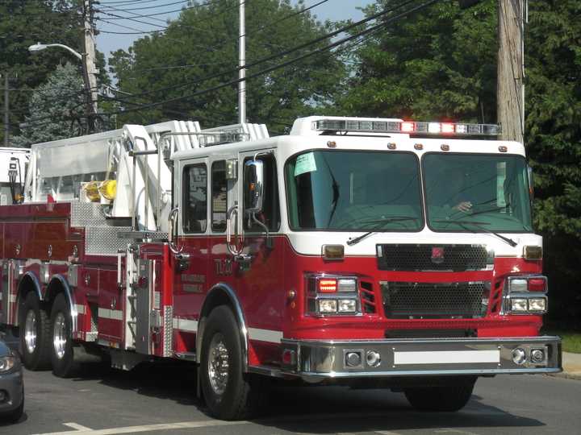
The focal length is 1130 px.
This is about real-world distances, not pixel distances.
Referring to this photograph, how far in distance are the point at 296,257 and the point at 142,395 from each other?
3765 mm

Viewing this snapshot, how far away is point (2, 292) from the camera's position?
52.5 feet

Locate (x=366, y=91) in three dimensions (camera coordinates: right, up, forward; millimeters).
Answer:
(2127, 3523, 31594)

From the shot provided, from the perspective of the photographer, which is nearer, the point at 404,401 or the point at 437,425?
the point at 437,425

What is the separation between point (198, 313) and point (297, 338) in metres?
1.80

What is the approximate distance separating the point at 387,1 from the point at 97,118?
1522 centimetres

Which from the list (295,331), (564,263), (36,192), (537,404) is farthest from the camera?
(564,263)

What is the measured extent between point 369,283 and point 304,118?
5.17 feet

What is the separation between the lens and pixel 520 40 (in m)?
16.8

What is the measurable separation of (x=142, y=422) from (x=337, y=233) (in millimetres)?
2616

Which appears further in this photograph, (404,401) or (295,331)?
(404,401)

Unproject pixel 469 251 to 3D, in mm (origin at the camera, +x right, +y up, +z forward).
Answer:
(1572, -302, 9961)

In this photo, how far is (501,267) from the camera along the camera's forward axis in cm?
1004

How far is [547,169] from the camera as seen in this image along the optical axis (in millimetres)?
20109

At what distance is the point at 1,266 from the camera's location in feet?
52.9

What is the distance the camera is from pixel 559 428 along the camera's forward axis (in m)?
10.4

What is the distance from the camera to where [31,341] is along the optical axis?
14984 millimetres

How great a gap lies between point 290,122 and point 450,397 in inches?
2214

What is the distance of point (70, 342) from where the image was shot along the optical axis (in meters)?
13.9

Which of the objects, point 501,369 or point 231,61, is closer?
point 501,369

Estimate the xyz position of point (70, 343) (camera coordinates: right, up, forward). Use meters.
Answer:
(-2.70, -1.55, 13.91)

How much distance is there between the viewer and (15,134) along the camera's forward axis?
61.2m

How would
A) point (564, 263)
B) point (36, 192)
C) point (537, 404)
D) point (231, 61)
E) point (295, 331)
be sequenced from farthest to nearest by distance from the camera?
1. point (231, 61)
2. point (564, 263)
3. point (36, 192)
4. point (537, 404)
5. point (295, 331)
